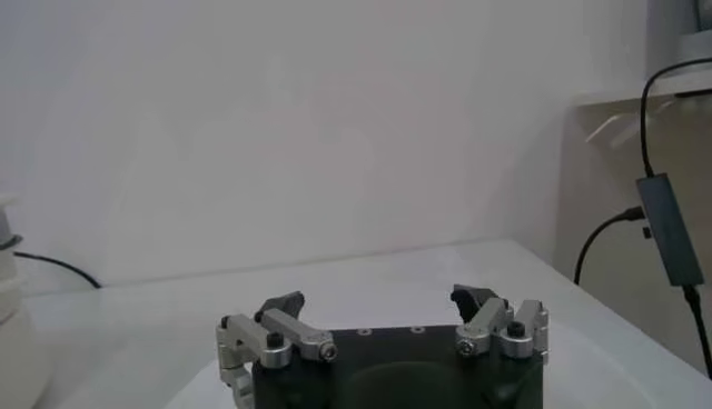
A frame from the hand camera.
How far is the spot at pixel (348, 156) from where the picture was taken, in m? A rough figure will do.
Somewhere near 0.60 metres.

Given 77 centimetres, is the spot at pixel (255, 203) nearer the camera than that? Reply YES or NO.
YES

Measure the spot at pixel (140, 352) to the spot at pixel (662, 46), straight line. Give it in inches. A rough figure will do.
Looks like 33 inches.

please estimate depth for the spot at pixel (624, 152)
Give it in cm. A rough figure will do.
Maybe 58 centimetres.

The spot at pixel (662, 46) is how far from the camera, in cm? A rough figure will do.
Somewhere near 56 centimetres.

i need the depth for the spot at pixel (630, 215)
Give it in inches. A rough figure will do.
Somewhere near 16 inches.

